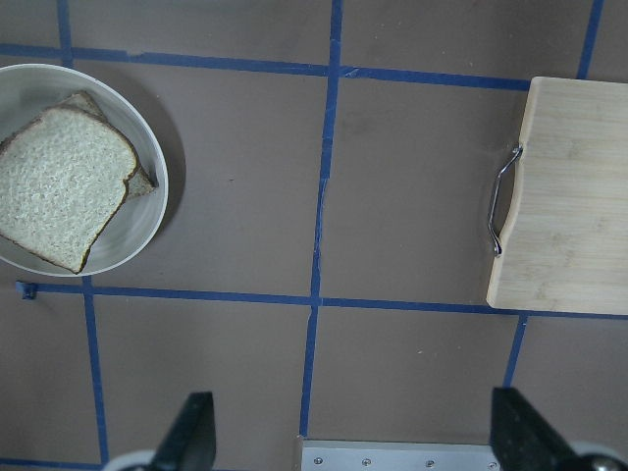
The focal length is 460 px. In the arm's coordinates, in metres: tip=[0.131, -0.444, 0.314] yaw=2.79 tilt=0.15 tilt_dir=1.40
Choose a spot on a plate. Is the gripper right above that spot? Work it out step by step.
Plate: pixel (31, 87)
Spot straight below the gripper: (318, 212)
Gap right in the picture ≈ -0.261 m
Gap up in the picture ≈ 0.128 m
Picture right, in the arm's axes = (cos(yaw), sin(yaw)) = (cos(2.79), sin(2.79)) = (-0.939, 0.344)
Picture up, in the arm's axes = (-sin(yaw), cos(yaw)) = (-0.344, -0.939)
Move = gap right · picture right + gap up · picture up = -0.261 · (-0.939, 0.344) + 0.128 · (-0.344, -0.939) = (0.201, -0.210) m
Goal = tip + move = (0.131, -0.444) + (0.201, -0.210) = (0.332, -0.654) m
Distance to move = √(0.201² + (-0.210)²) = 0.291 m
Lined up (within 0.02 m)? 0.291 ≥ 0.02, so no
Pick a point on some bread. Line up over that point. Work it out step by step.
Bread: pixel (69, 164)
Spot straight below the gripper: (318, 212)
Gap right in the picture ≈ -0.222 m
Gap up in the picture ≈ 0.060 m
Picture right, in the arm's axes = (cos(yaw), sin(yaw)) = (cos(2.79), sin(2.79)) = (-0.939, 0.344)
Picture up, in the arm's axes = (-sin(yaw), cos(yaw)) = (-0.344, -0.939)
Move = gap right · picture right + gap up · picture up = -0.222 · (-0.939, 0.344) + 0.060 · (-0.344, -0.939) = (0.188, -0.133) m
Goal = tip + move = (0.131, -0.444) + (0.188, -0.133) = (0.319, -0.577) m
Distance to move = √(0.188² + (-0.133)²) = 0.230 m
Lined up before the move (within 0.02 m)? 0.230 ≥ 0.02, so no
